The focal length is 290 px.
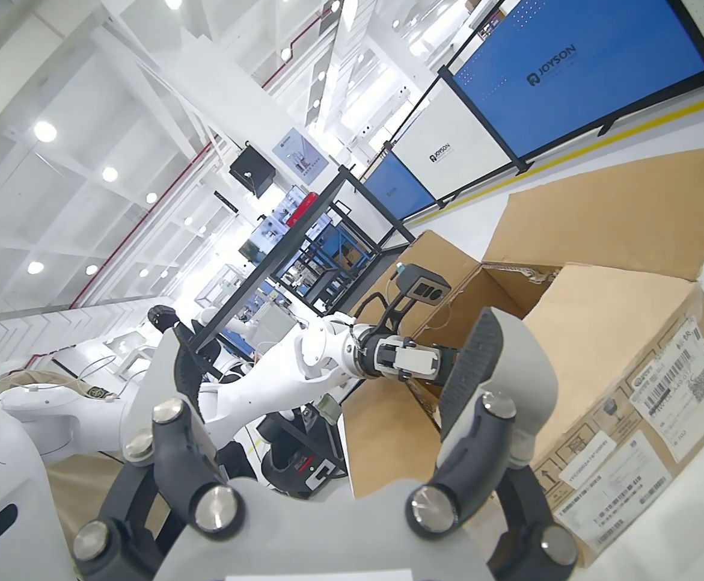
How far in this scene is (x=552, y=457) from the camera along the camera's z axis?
0.755ft

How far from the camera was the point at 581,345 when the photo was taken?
10.29 inches

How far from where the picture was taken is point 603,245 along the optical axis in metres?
0.302

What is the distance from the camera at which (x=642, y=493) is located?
252 mm

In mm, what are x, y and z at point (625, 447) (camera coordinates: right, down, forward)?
(231, 133, 237)

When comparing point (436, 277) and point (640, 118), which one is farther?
point (640, 118)

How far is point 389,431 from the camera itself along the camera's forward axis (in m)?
0.364

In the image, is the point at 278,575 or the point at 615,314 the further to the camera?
the point at 615,314

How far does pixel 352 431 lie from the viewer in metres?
0.416

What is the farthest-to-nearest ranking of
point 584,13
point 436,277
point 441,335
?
point 584,13 → point 441,335 → point 436,277

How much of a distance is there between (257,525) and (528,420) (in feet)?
0.233

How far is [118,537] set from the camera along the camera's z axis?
0.195 ft

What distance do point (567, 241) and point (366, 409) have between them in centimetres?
34.6

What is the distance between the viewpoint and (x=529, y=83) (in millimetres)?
2065

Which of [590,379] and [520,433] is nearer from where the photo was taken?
[520,433]

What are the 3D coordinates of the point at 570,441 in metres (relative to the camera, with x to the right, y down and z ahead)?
(0.174, 0.121, 0.229)

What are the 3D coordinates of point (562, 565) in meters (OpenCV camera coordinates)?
(0.048, 0.063, 0.062)

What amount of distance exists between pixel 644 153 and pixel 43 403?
100.11 inches

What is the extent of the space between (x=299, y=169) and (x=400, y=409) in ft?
11.703

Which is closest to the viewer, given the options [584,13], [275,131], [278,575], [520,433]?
[278,575]

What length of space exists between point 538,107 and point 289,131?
8.350 feet

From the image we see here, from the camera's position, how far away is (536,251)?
0.389 metres

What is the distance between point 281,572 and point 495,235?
0.523 m
